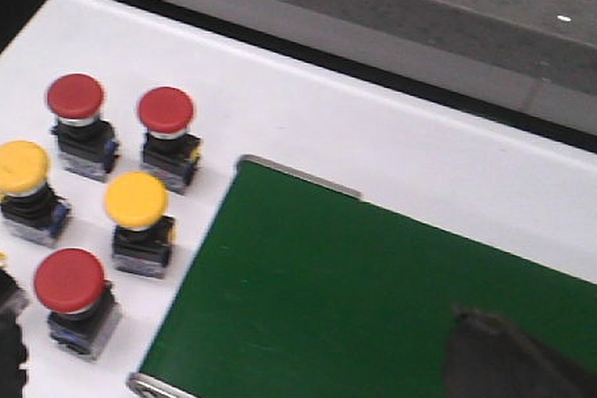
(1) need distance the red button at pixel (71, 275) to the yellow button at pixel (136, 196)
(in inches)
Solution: 2.4
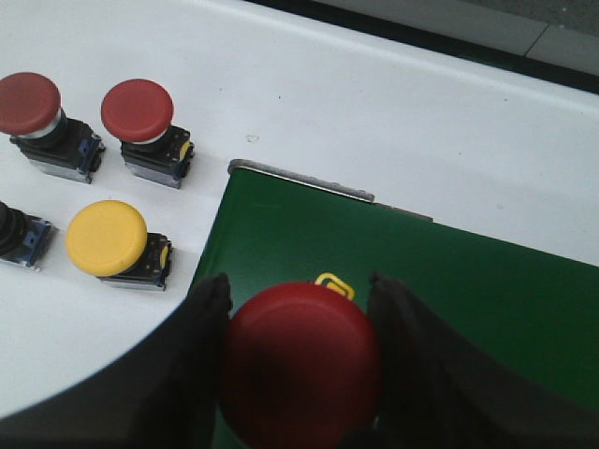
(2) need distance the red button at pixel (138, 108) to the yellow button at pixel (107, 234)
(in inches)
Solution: 2.8
